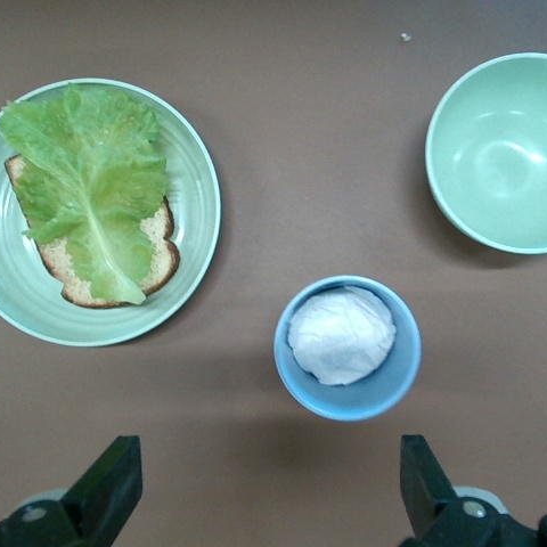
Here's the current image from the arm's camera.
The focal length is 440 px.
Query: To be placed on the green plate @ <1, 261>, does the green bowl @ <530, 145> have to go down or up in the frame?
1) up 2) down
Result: 2) down
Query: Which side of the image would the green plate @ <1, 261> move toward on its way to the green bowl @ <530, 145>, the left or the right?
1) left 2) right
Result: 2) right
